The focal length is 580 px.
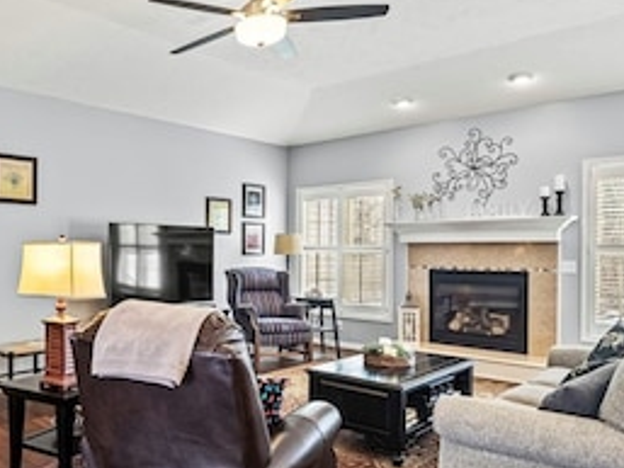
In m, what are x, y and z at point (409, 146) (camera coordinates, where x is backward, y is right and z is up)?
(-7.45, 1.02, 1.03)

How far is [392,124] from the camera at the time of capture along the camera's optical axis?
293 inches

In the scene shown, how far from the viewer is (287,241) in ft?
24.9

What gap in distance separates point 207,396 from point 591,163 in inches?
218

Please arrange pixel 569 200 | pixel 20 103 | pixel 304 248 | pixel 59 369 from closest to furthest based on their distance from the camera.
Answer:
pixel 59 369, pixel 20 103, pixel 569 200, pixel 304 248

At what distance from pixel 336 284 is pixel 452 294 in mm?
1493

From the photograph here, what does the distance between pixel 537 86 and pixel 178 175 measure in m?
3.65

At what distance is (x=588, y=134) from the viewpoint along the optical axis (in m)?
6.48

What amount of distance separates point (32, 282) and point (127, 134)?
11.6 feet

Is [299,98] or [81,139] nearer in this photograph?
[81,139]

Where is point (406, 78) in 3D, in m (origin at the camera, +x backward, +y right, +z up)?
(-6.27, 0.83, 1.54)

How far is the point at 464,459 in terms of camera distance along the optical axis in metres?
2.89

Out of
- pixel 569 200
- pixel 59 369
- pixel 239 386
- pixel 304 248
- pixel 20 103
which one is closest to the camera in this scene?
pixel 239 386

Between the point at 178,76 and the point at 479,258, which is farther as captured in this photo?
the point at 479,258

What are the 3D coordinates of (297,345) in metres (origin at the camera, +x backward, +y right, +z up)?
(-6.58, -0.24, -1.25)

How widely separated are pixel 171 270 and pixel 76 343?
13.1 ft

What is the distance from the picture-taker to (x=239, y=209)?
7486 millimetres

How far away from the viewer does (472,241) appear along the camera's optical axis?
6888 mm

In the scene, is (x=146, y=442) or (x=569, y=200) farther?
(x=569, y=200)

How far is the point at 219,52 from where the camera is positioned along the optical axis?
5374 mm

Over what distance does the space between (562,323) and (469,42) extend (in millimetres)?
2884

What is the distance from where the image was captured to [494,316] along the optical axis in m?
6.80

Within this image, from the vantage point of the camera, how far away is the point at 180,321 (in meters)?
1.89
